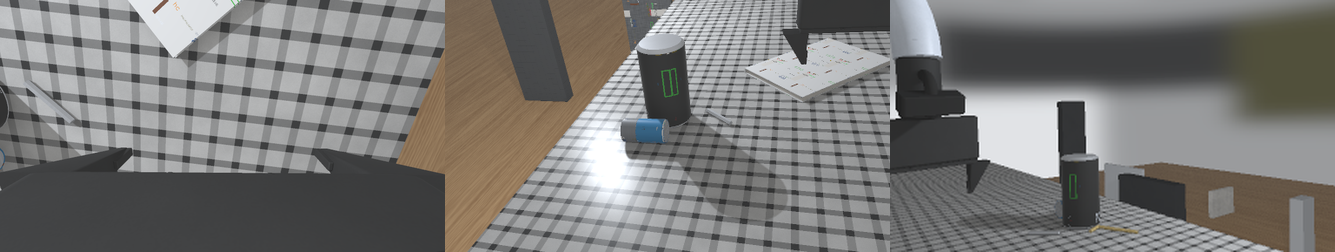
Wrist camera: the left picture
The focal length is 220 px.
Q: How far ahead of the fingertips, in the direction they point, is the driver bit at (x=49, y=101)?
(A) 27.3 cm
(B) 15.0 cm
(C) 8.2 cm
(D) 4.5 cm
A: C
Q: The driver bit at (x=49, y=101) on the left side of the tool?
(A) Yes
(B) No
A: A
